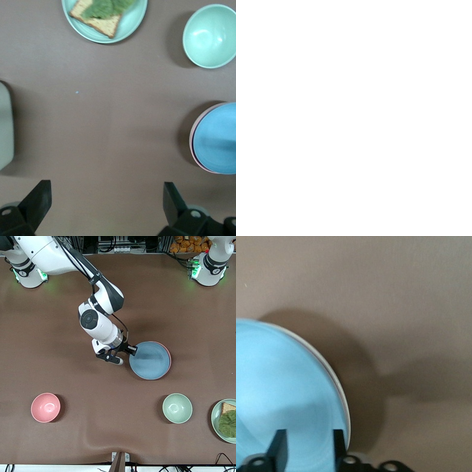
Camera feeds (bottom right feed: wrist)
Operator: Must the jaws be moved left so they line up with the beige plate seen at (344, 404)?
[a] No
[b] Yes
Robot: a
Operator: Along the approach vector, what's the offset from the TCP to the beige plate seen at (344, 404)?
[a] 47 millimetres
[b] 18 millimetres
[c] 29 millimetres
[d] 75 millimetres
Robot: c
